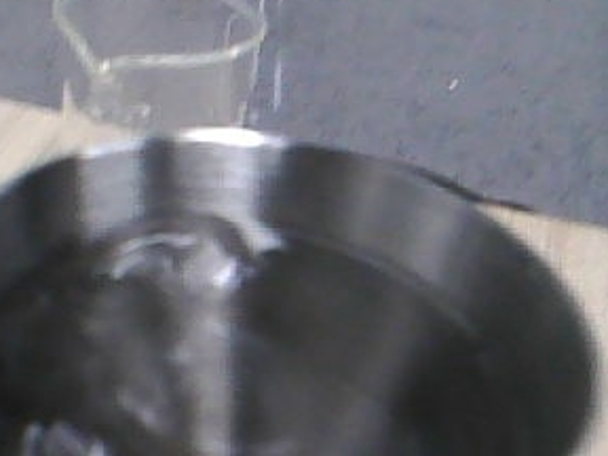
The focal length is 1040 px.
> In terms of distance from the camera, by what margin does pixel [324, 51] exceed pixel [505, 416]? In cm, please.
about 32.8 cm
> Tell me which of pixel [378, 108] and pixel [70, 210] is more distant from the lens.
pixel [378, 108]
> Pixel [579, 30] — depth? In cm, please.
about 47.9 cm
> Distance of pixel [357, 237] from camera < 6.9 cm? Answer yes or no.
no
